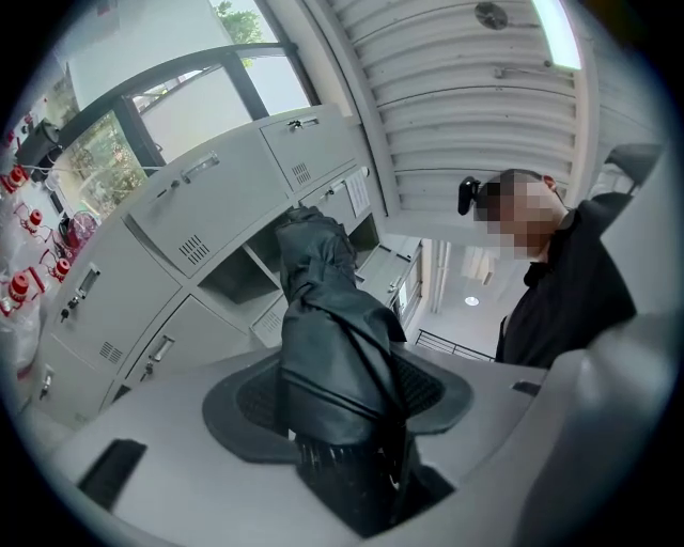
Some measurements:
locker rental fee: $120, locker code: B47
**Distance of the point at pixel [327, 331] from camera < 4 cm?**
No

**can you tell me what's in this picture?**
a fisheye view of something wrapped in shiny black material in front of grey metal lockers, with a person in a dark top on the right and some red-topped items at the left edge.

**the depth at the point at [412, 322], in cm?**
About 541.6 cm

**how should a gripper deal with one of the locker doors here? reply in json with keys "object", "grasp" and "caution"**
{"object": "grey locker door", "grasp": "hook or pinch the handle and pull gently", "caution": "don't bend the keys in the lock, and stop if it's locked"}

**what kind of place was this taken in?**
it's an indoor room with big windows and a ribbed white surface overhead.

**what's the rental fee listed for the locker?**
$120

